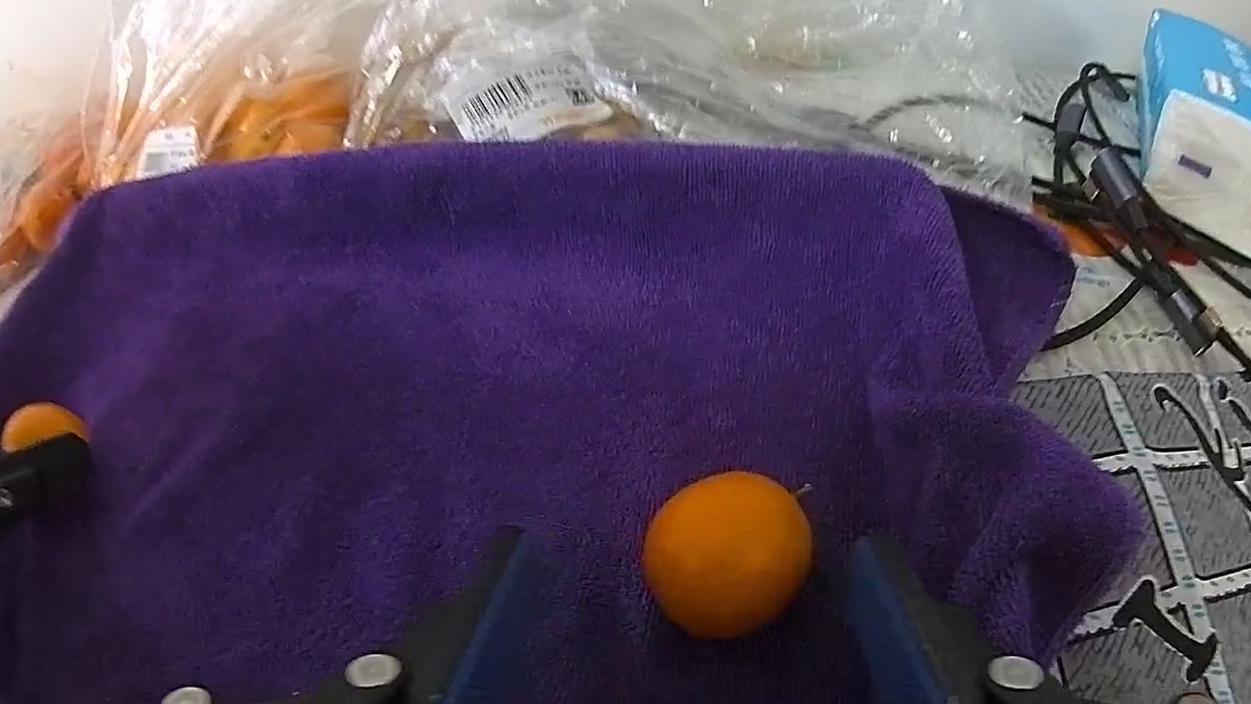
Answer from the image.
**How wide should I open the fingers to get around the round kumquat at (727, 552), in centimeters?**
Roughly 3.3 cm

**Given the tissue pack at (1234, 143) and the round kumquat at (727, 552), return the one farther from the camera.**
The tissue pack

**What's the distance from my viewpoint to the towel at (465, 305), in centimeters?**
Roughly 18.6 cm

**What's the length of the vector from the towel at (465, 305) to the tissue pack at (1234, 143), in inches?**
Roughly 11.1 in

